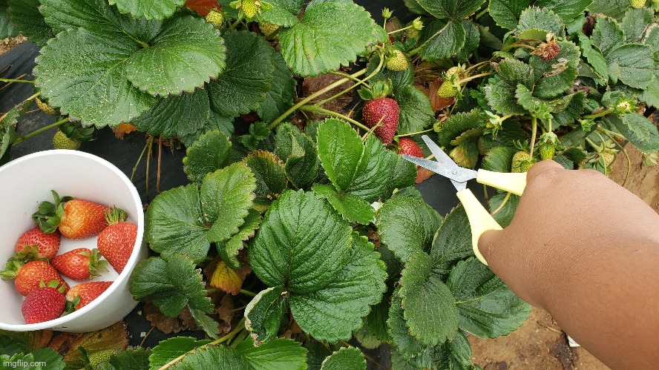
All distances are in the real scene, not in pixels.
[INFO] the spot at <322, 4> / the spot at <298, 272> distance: 7.6 inches.
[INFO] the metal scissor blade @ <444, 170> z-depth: 19.2 inches.
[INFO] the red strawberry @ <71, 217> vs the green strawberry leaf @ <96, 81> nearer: The green strawberry leaf.
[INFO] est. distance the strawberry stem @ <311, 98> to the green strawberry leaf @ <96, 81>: 7.5 inches.
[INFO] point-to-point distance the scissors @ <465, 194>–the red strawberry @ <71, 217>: 12.0 inches.
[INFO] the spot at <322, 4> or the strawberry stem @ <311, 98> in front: The spot at <322, 4>.
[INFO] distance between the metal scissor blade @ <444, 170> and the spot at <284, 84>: 6.0 inches.
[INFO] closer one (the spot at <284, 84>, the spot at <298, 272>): The spot at <298, 272>.
